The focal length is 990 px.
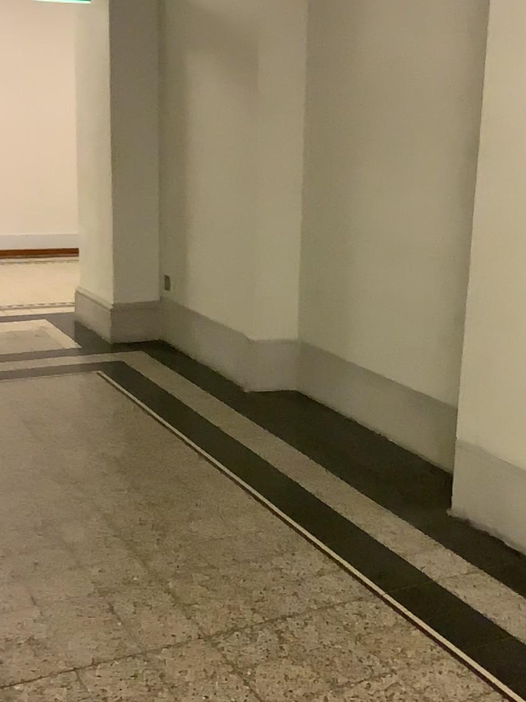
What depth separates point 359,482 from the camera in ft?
13.8

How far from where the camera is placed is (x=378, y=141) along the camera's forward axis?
4.74 m

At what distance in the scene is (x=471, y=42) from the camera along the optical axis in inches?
160

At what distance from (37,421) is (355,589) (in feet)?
7.03

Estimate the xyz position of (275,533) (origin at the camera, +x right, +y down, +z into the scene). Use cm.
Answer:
(5, 68, 371)

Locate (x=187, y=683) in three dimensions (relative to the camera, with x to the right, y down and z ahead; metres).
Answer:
(-0.21, 0.91, 2.75)

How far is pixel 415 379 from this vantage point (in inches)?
182

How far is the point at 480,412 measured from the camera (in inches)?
153

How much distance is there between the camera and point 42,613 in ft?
10.1

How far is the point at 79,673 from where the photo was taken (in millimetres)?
2770

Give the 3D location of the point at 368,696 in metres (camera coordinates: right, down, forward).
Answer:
(0.29, 0.94, 2.70)

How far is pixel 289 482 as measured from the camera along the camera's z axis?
13.7ft

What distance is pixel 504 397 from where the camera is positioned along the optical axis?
3730mm
